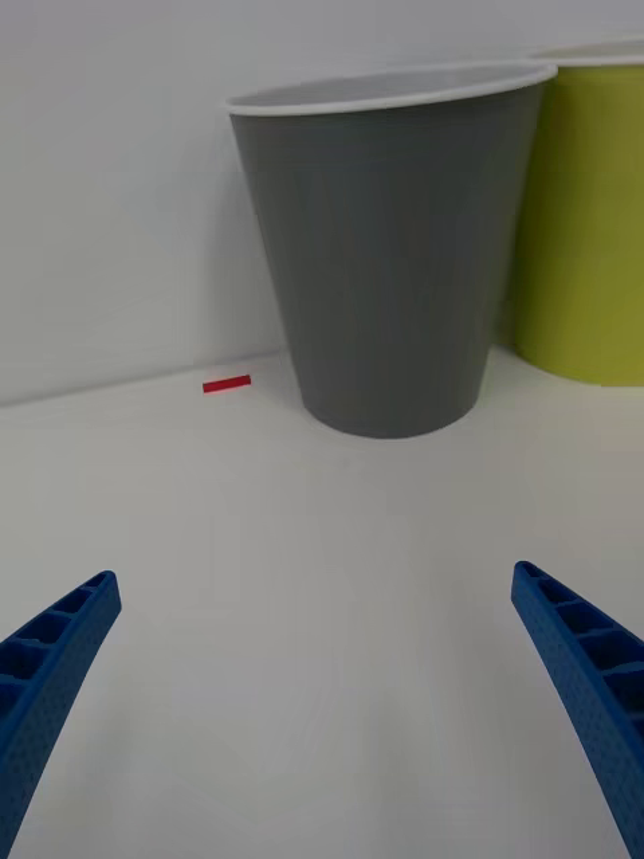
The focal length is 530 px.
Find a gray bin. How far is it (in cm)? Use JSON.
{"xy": [388, 270], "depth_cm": 32.0}
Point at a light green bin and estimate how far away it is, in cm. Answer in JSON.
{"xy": [592, 227], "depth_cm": 36.9}
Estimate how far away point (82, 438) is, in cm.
45.2
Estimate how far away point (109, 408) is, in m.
0.486
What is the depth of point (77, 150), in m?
0.402
